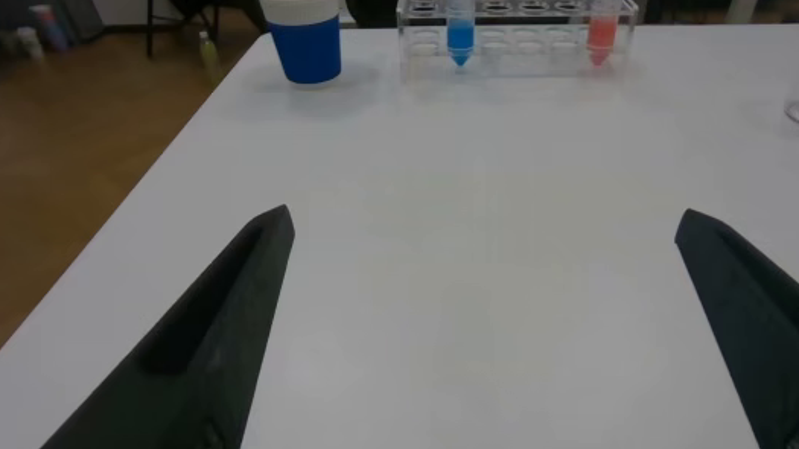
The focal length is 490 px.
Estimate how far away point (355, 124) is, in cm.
45.0
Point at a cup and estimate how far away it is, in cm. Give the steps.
Pixel: (297, 0)
Edges: (270, 32), (337, 30)
Size in the image = sqrt((337 - 270)^2 + (32 - 30)^2) = 67 px
True size: about 6.3 cm
Depth = focal length * true size / size in the image = 490 * 6.3 / 67 = 46.1 cm
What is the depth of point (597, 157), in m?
0.407
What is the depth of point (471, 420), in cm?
23.7
